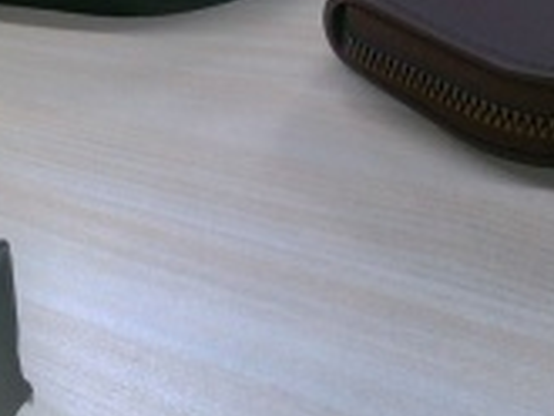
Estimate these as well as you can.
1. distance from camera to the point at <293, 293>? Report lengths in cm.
about 16 cm
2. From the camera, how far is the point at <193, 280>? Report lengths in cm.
about 17 cm
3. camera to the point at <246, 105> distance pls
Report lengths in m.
about 0.20 m
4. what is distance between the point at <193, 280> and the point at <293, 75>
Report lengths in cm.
about 7 cm
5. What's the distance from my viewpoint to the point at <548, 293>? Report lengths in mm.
about 154 mm
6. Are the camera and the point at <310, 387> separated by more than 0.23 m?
no
